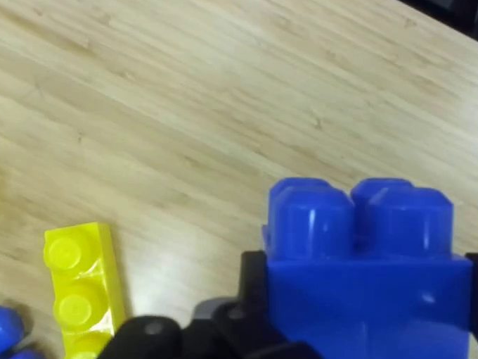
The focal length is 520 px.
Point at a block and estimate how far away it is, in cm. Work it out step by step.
Position in the image: (368, 311)
Edge pixels: (268, 279), (471, 279)
Apparent size = 471 − 268 = 203 px
Real size ≈ 6.0 cm
Depth = focal length × real size / apparent size = 520 × 6.0 / 203 = 15.4 cm
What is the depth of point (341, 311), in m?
0.150
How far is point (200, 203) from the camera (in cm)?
35.1
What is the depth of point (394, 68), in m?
0.369
